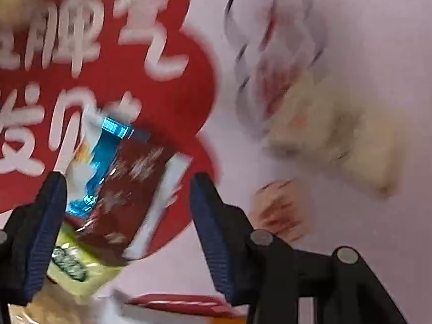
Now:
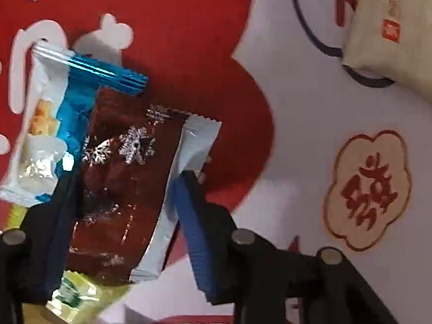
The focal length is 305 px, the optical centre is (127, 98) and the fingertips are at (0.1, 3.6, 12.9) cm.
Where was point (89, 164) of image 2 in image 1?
[110, 178]
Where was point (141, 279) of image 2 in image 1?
[129, 259]
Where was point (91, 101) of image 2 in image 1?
[117, 144]
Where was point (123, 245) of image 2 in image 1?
[125, 234]
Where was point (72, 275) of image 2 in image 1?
[84, 258]
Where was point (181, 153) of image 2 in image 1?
[164, 181]
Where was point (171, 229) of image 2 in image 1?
[154, 227]
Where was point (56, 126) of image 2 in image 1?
[90, 159]
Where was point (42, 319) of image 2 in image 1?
[48, 298]
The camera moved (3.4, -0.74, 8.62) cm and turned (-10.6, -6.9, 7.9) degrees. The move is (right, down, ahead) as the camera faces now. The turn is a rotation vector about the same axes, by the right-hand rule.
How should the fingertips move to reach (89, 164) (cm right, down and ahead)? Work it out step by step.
Match in image 1: (110, 178)
Lens distortion: small
Without the rotation = (110, 178) rotated by (10.6, 6.9, -7.9) degrees = (154, 119)
Shift in x = 154 - 89 = 65 px
Pixels from centre = 154 - 127 = 27 px
Depth = (focal length · move right - pixels from centre · move ahead) / shift = (305 · 3.4 - 27 · 8.62) / 65 = (1037 - 232.74) / 65 = 804.26 / 65 = 12.4 cm
Right of the camera = (x - centre x) · depth / focal length = (89 - 127) · 12.4 / 305 = -1.5 cm
Down from the camera = (y - centre y) · depth / focal length = (164 - 98) · 12.4 / 305 = 2.7 cm
From the fingertips = (right, down, depth) - fingertips = (-1.5, 2.7, 12.4) - (0.1, 3.6, 12.9) = (-1.6, -0.9, -0.5) cm
Between the fingers? maybe
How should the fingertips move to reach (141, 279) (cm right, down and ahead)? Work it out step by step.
Match in image 1: (129, 259)
Lens distortion: large, but it has little effect on this depth
Without the rotation = (129, 259) rotated by (10.6, 6.9, -7.9) degrees = (181, 190)
Shift in y = 190 - 279 = -89 px
Pixels from centre = 190 - 98 = 92 px
Depth = (focal length · move down - pixels from centre · move ahead) / shift = (305 · (-0.74) - 92 · 8.62) / (-89) = (-225.7 - 793.04) / (-89) = -1018.74 / (-89) = 11.4 cm
Right of the camera ≈ 0.6 cm
Down from the camera ≈ 7.7 cm
From the fingertips = (right, down, depth) - fingertips = (0.6, 7.7, 11.4) - (0.1, 3.6, 12.9) = (0.5, 4.1, -1.5) cm
Between the fingers? no
